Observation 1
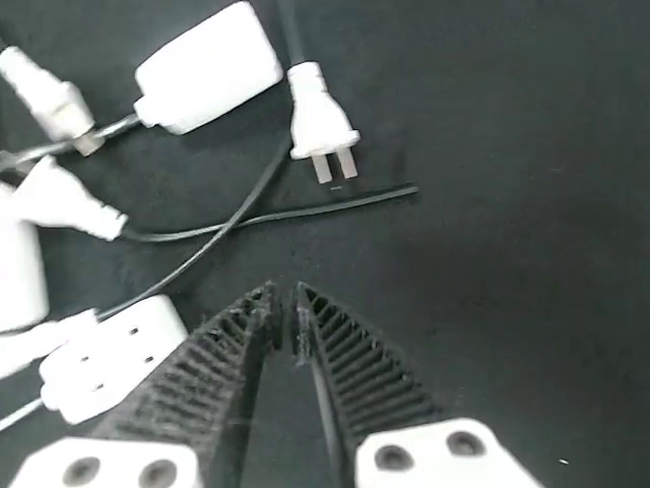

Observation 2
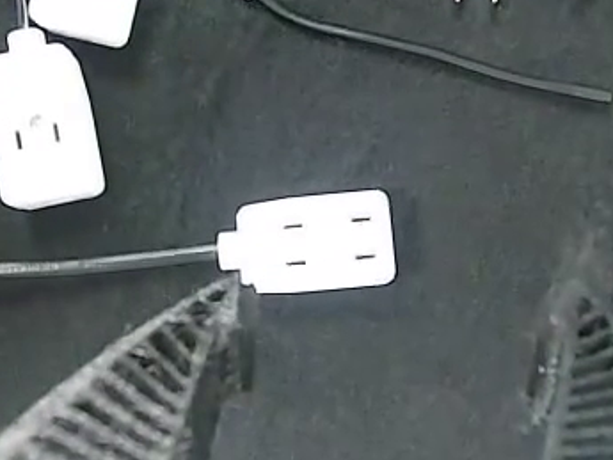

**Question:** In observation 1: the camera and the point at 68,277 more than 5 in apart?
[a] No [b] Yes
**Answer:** [b]

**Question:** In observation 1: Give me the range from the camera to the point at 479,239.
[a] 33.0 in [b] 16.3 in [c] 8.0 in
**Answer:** [c]

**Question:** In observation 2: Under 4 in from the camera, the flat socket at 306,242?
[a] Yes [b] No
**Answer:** [b]

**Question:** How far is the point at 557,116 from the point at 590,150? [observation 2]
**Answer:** 0.7 in

